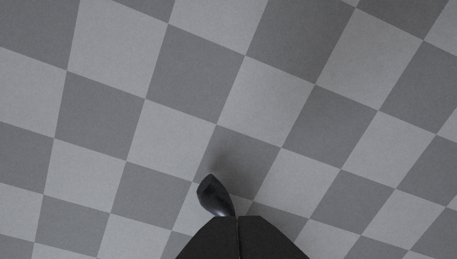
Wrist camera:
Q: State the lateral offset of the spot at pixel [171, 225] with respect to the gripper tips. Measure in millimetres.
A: Close to 28 millimetres left.
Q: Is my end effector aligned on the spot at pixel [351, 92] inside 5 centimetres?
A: nope
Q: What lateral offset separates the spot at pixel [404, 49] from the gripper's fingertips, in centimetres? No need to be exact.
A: Roughly 6 centimetres right for the spot at pixel [404, 49].
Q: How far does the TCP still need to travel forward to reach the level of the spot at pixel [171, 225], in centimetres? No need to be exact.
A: That'd be 2 centimetres.
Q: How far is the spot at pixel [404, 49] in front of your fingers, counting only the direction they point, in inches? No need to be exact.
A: It's 1 inch.
